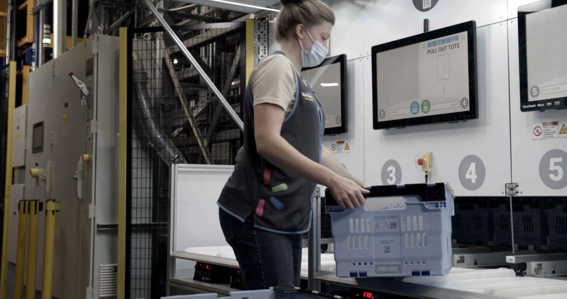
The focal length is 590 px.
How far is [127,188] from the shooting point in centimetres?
465

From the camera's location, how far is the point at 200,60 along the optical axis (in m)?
4.65

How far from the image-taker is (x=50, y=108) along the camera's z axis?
19.7 feet

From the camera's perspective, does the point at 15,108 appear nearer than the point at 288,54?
No

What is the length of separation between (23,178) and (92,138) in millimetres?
2770

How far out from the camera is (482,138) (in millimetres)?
3270

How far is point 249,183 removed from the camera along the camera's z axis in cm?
196

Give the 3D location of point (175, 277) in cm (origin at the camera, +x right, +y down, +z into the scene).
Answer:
(-68, 81, 379)

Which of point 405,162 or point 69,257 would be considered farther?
point 69,257

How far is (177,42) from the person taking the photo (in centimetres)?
444

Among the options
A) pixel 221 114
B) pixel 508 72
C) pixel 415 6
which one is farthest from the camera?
pixel 221 114

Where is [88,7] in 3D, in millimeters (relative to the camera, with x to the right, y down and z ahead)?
(-2612, -1909, 8027)

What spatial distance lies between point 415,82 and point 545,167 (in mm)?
1033

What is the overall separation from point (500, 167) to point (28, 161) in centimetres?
532

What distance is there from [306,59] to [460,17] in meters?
1.65

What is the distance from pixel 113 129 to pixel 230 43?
1.25 meters

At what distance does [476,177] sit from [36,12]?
6.48 m

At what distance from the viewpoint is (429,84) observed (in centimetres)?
357

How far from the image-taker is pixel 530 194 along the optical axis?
9.76 ft

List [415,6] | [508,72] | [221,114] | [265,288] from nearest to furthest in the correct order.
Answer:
[265,288], [508,72], [415,6], [221,114]

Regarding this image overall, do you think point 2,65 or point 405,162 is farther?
point 2,65

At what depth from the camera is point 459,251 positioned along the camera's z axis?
3.00 m

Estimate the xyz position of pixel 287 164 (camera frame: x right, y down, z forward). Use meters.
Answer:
(0.01, 0.05, 1.81)
